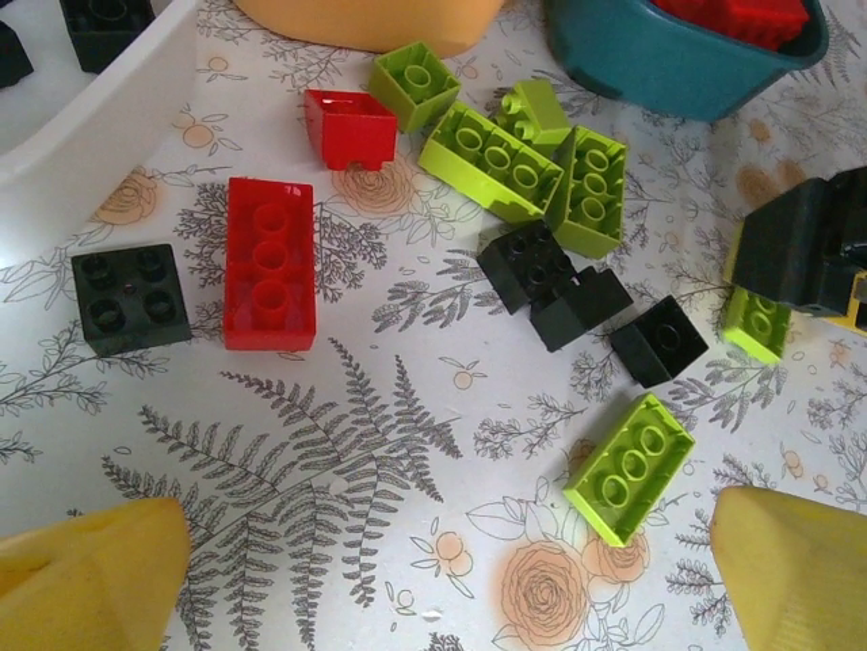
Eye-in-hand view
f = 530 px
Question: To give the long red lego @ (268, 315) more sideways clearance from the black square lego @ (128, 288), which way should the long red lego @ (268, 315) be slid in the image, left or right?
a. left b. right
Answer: b. right

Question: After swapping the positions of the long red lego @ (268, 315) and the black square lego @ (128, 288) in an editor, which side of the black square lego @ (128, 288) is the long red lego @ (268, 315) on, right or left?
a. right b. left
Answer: b. left

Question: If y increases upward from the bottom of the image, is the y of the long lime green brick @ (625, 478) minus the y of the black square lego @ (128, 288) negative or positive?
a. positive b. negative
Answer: b. negative

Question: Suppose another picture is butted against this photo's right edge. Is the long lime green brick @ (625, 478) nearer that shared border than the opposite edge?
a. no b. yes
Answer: b. yes

